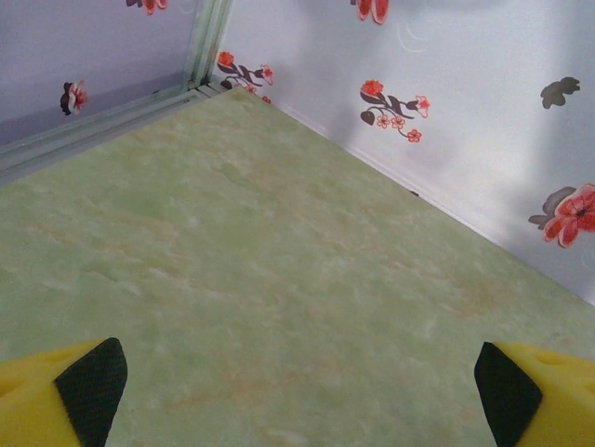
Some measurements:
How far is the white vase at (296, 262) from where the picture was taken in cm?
not in frame

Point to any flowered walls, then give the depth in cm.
(483, 103), 49.0 cm

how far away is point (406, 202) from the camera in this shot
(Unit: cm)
55.7 cm

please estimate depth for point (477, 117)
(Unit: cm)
50.2 cm

